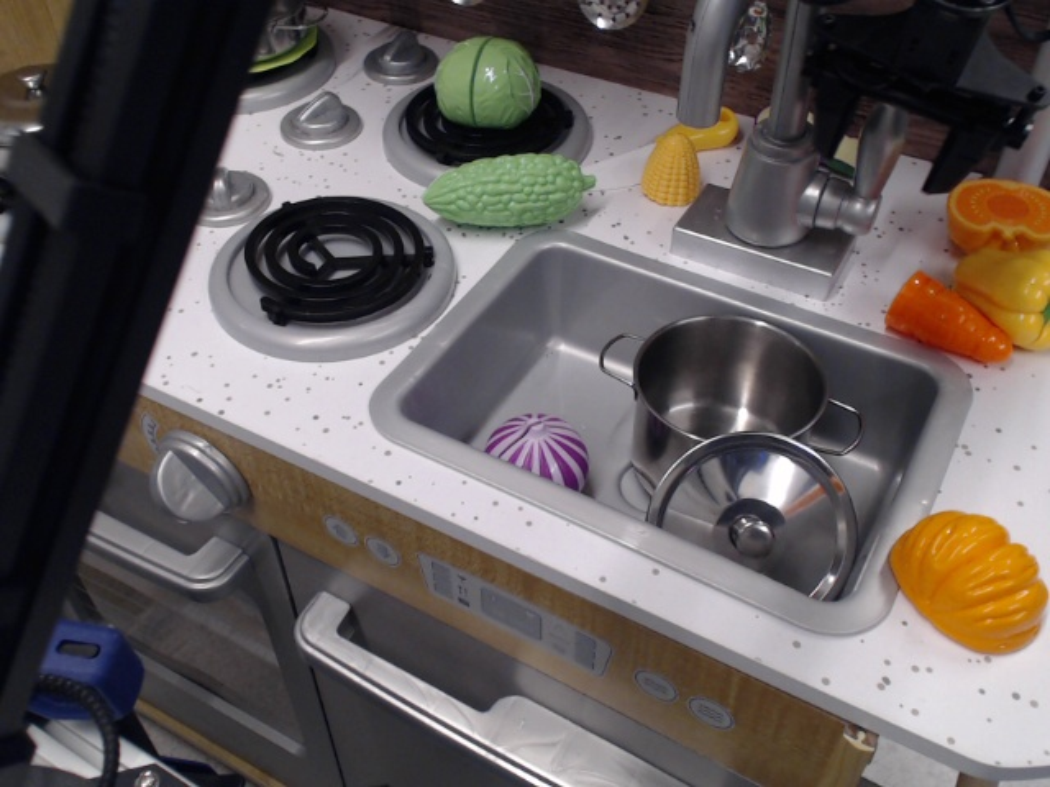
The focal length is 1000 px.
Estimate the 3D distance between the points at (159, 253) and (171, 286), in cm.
0.7
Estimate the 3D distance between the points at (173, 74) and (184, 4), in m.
0.010
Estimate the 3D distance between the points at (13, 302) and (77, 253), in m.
0.019
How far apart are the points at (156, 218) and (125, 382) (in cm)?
3.0
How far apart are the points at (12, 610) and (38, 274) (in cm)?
6.3
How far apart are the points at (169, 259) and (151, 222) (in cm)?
0.8
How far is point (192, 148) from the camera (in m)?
0.158
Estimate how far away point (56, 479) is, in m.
0.171
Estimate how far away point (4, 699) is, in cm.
18.8
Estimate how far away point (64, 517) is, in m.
0.177
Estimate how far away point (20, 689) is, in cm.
19.0
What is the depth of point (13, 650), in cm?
18.4
